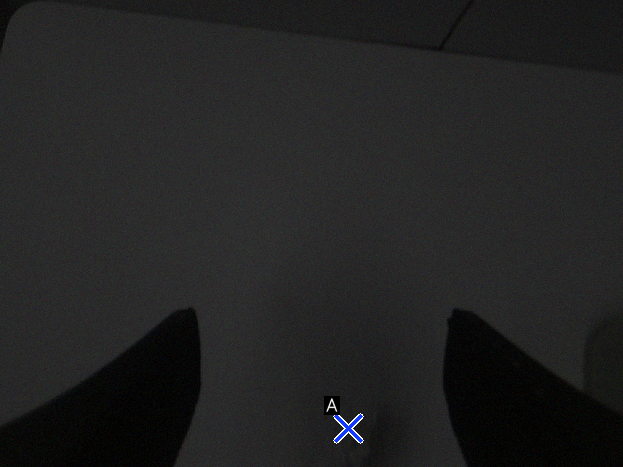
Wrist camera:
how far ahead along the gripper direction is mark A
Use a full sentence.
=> The along-axis distance from the fingertips to mark A works out to 7.0 in.
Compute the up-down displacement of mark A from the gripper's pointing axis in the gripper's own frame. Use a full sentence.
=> On the wrist cam picture, mark A is away from where the fingers aim, vertically, by 7.7 in down.
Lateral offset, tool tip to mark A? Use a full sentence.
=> Measured sideways from the fingers, the position of mark A is 0.8 in right.
